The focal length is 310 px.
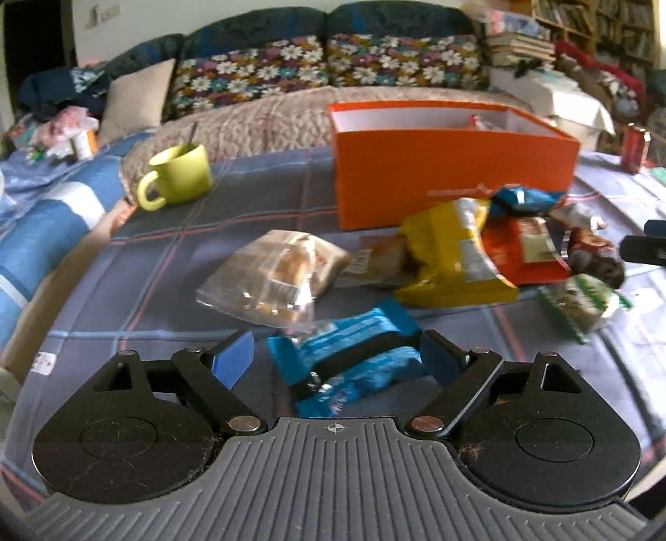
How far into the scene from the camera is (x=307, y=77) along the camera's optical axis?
117.0 centimetres

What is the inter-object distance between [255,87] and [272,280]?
4.072ft

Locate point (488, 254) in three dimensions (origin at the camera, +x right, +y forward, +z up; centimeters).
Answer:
(12.9, 24.6, 0.6)

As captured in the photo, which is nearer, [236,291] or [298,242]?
[236,291]

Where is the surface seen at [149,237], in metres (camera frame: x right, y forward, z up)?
(-0.247, 0.348, 0.031)

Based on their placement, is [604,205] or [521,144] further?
[604,205]

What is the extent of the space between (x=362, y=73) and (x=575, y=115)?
2.975ft

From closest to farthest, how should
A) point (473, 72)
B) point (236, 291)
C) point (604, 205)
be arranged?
point (236, 291), point (604, 205), point (473, 72)

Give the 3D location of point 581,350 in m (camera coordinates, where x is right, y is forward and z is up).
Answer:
(0.184, 0.176, -0.068)

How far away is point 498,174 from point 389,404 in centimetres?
24.6

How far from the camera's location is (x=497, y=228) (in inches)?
10.36

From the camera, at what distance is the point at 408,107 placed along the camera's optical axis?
39.1cm

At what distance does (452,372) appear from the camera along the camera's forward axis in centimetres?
10.2

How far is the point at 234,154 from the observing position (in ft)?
2.697

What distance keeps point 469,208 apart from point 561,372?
0.184 metres

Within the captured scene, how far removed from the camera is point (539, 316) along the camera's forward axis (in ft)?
0.684

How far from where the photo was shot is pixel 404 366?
0.173 metres

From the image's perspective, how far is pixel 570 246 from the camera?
0.237 meters

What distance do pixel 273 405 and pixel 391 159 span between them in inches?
8.76

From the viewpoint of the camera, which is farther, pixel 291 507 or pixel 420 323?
pixel 420 323

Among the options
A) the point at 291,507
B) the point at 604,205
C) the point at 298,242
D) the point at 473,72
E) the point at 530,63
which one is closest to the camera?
the point at 291,507

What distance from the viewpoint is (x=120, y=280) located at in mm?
284

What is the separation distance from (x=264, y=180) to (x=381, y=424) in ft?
1.410
